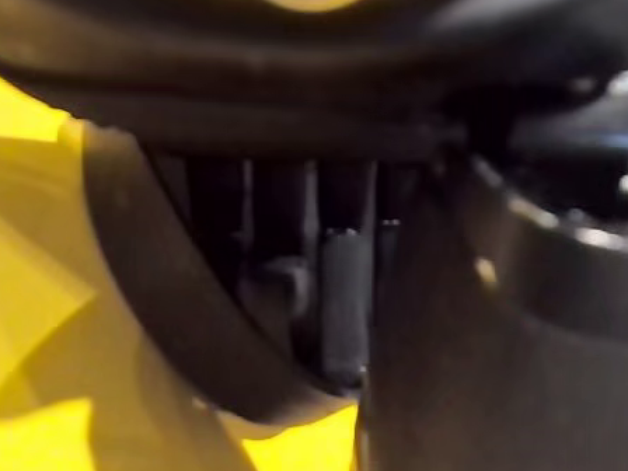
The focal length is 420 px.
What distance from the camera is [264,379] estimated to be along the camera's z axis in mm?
97

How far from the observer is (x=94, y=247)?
0.348 feet

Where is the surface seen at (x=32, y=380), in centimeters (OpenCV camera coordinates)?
(-5.4, 2.8, 8.0)

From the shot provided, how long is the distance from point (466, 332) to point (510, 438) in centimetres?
1.2

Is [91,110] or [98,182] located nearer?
[91,110]

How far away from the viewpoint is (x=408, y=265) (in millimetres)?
58

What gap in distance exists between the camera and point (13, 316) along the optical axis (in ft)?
0.272

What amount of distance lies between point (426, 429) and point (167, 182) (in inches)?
2.42

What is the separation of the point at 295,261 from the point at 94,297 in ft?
0.164

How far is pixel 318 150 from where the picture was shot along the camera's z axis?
0.061 m

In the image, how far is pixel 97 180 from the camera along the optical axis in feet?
0.312

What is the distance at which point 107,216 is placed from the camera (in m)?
0.095

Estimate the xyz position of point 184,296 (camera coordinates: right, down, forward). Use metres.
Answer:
(-0.028, 0.013, 0.090)

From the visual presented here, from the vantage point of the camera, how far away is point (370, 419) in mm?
66

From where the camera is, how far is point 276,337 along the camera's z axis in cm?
9.3

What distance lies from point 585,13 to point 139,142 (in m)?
0.067

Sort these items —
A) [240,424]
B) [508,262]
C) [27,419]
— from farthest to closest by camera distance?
1. [240,424]
2. [27,419]
3. [508,262]

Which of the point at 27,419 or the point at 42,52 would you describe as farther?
the point at 27,419

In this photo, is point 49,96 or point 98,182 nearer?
point 49,96

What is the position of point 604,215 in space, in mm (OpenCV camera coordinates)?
(33, -2, 50)

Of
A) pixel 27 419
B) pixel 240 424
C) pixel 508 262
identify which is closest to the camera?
pixel 508 262

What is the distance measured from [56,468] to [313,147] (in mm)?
73

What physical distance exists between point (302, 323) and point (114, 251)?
0.156 ft
